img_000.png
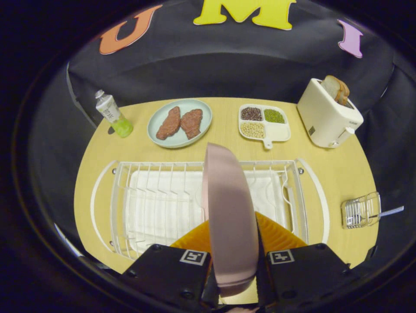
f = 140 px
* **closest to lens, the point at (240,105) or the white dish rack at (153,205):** white dish rack at (153,205)
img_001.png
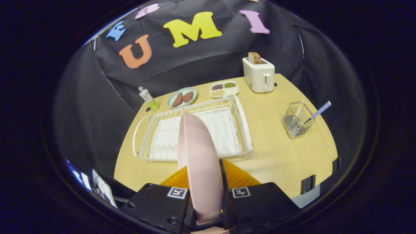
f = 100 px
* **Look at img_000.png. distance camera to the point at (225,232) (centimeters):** 8.0
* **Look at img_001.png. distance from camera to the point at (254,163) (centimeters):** 27.8
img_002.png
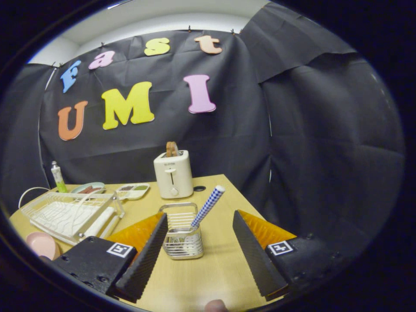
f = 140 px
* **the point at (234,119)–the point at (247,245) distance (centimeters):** 83.9
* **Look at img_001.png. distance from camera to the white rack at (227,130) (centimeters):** 39.1
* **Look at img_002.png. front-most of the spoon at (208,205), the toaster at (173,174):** spoon
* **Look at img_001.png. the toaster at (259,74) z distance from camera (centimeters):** 41.1
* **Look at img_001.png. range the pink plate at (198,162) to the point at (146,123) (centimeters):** 66.2
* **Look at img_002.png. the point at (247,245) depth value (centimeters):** 8.8
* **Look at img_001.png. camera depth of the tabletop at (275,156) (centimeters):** 26.6
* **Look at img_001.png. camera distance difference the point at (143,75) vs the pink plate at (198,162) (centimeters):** 55.1
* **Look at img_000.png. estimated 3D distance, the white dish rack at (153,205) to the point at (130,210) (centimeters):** 8.0
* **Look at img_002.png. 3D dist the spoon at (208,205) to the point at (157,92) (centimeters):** 81.1
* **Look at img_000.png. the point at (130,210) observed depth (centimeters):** 30.9
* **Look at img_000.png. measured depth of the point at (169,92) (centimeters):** 54.1
